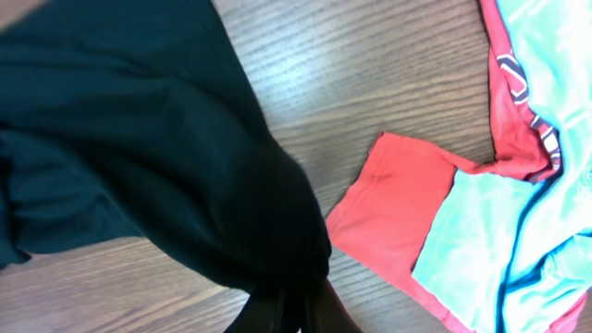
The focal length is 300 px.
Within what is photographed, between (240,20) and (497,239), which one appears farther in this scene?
(497,239)

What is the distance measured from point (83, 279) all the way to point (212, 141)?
23.3cm

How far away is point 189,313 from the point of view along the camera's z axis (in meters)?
0.359

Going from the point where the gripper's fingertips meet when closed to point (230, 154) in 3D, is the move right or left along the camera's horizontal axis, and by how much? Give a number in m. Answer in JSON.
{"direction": "left", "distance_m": 0.066}

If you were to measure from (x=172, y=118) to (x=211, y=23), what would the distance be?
104 millimetres

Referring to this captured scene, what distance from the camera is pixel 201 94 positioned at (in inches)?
12.00

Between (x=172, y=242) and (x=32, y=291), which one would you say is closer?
(x=172, y=242)

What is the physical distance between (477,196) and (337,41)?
219 millimetres

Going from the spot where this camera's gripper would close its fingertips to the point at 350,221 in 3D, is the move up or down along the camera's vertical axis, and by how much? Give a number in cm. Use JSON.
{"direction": "down", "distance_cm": 2.7}

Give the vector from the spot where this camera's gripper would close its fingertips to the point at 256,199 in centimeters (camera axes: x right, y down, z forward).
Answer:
(-4.0, 0.2, 23.2)

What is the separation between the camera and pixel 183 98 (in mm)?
308

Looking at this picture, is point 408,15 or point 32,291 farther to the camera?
point 32,291

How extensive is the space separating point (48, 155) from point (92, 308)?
0.190 metres

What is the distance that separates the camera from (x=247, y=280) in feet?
1.124

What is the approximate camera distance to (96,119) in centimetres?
31.6

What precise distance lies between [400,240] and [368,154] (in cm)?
10.4

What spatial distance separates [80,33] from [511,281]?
20.66 inches

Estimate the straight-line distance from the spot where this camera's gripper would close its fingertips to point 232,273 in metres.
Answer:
0.271

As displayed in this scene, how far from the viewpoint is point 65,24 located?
11.67 inches

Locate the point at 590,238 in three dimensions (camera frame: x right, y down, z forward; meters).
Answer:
(0.302, 0.074, 0.303)

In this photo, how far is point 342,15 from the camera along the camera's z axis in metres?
0.294

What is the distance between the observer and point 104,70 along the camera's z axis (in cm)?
30.4

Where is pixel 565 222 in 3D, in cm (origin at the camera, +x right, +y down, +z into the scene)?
(27.8, 5.8, 30.3)

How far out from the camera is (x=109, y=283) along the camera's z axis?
35.4 cm

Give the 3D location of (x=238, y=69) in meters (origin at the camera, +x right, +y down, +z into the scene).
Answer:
(-0.056, -0.097, 0.303)

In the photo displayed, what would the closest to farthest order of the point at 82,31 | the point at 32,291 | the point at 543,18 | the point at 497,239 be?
the point at 543,18 < the point at 82,31 < the point at 497,239 < the point at 32,291

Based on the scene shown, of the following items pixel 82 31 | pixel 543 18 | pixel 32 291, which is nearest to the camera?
pixel 543 18
